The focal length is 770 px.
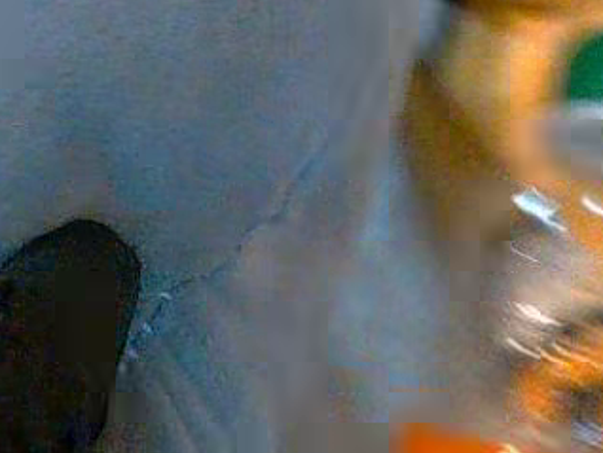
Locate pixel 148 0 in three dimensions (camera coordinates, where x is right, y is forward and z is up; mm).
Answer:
(-18, 90, 27)

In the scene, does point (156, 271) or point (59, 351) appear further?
point (156, 271)

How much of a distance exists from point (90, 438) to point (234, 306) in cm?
4.5

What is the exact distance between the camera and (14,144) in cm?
8.3

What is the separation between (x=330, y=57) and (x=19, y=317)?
2.63 inches

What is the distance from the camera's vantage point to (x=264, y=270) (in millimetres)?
125

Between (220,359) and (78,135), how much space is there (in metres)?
0.046

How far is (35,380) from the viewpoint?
0.232 ft

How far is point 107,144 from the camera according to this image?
0.093 m

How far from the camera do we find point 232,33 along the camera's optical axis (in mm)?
101

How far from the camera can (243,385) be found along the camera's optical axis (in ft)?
0.403

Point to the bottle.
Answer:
(575,323)

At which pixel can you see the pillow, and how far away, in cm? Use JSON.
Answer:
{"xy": [6, 2], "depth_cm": 8.0}

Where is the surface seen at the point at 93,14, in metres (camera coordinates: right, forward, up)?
(-0.023, 0.086, 0.024)

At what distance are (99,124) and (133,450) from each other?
0.142 ft

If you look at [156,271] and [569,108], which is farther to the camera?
[569,108]

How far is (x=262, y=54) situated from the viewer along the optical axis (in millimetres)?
107

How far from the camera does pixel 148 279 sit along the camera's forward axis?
0.110 m
